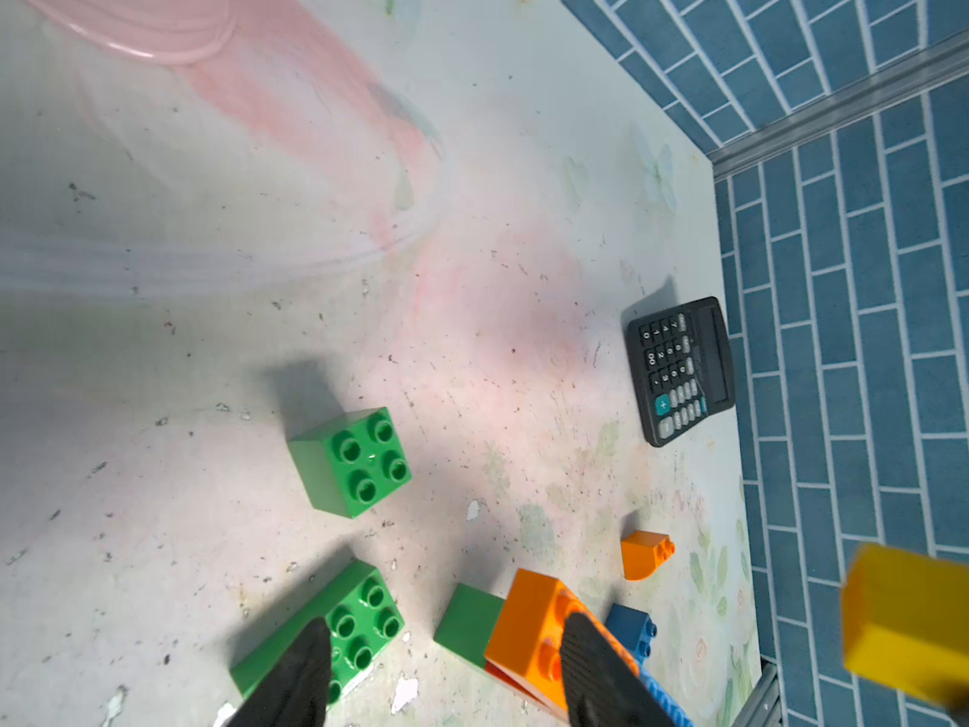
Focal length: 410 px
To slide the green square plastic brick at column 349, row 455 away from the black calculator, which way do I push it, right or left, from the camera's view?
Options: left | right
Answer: left
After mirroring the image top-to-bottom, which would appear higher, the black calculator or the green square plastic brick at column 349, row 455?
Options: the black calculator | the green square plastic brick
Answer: the green square plastic brick
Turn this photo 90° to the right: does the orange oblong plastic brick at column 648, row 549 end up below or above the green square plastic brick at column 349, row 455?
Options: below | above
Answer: below
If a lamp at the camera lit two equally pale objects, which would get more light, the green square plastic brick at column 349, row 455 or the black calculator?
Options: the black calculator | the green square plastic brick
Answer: the green square plastic brick
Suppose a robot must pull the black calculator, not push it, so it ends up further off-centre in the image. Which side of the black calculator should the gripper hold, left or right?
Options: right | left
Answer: right
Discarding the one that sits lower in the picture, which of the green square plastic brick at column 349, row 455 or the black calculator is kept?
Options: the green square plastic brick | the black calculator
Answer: the black calculator
